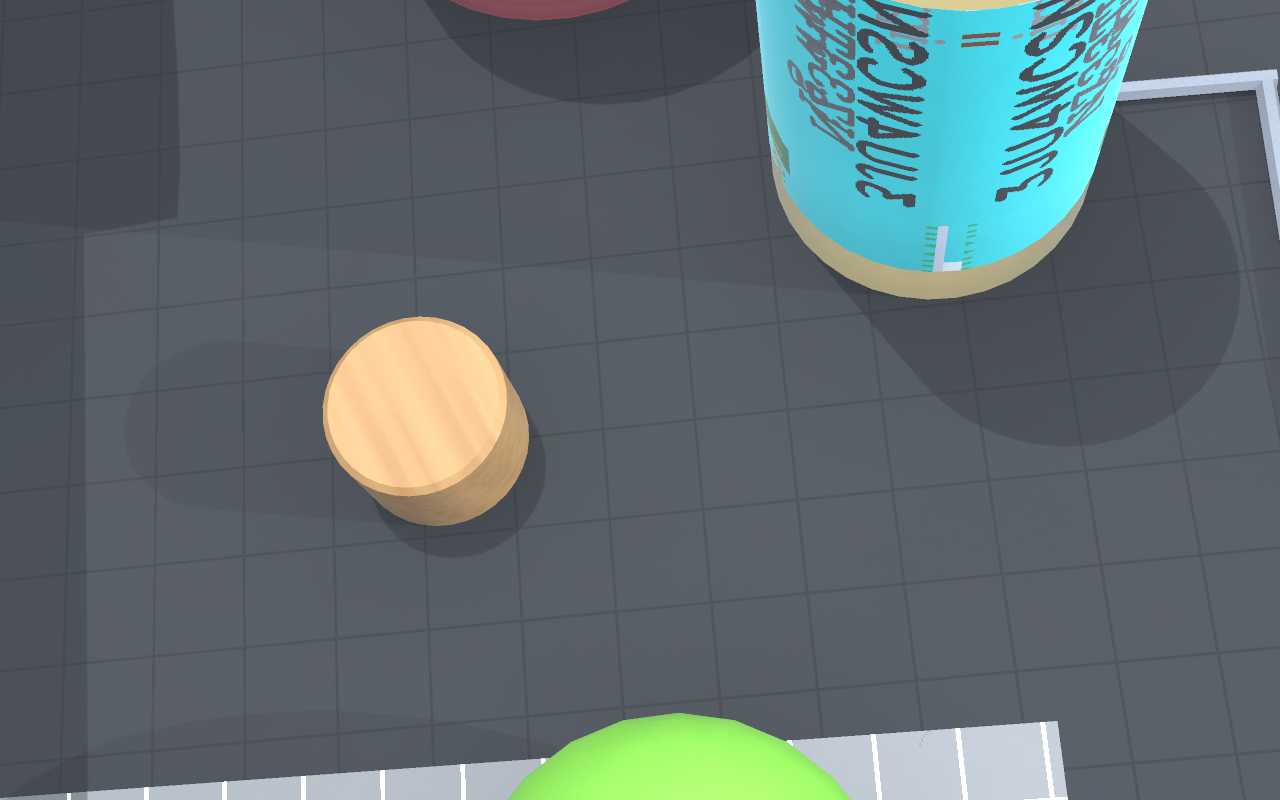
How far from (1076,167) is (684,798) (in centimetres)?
13.3

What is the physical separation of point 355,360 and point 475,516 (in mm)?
40

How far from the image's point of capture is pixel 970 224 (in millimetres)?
310

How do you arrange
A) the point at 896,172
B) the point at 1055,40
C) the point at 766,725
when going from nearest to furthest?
the point at 1055,40
the point at 896,172
the point at 766,725

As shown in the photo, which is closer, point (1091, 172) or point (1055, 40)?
point (1055, 40)

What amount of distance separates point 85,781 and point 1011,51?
0.221 meters

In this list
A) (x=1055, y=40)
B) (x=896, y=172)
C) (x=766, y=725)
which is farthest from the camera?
(x=766, y=725)

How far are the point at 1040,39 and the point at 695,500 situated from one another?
0.124m

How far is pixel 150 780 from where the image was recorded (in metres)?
0.335

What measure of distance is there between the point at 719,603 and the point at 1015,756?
0.061m

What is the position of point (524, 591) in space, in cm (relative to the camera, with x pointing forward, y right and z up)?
(33.7, -2.3, -3.7)

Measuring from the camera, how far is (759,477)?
1.112 feet

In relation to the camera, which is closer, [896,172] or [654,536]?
[896,172]

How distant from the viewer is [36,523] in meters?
0.353

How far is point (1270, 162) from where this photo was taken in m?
0.344

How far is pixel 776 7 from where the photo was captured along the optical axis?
0.271 meters

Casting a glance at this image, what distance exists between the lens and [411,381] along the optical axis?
0.325 meters

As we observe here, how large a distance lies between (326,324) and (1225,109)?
0.620 feet

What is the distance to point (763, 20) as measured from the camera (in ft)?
0.940

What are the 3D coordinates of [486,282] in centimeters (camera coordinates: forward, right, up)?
(35.8, -3.2, 2.4)

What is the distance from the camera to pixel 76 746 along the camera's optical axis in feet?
1.110

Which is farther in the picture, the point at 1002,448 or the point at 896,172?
the point at 1002,448

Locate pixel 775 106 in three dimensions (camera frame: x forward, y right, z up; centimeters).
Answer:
(31.1, 2.4, 5.3)
